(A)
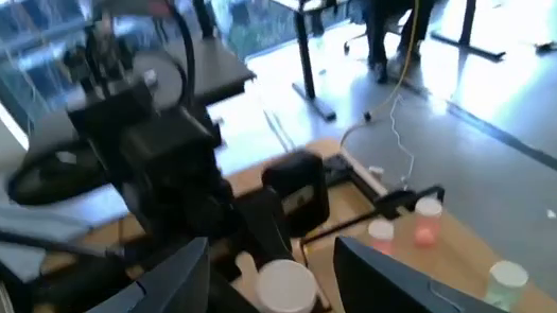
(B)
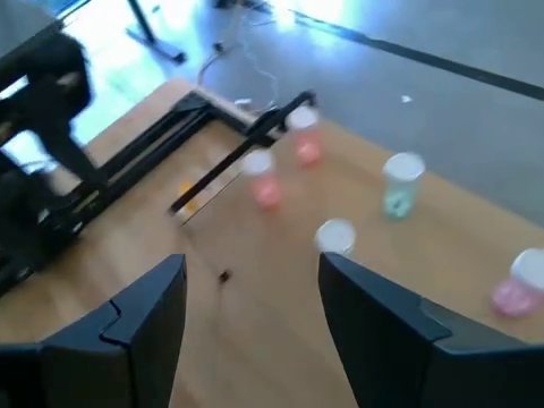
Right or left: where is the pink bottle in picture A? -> right
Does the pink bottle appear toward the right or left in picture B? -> right
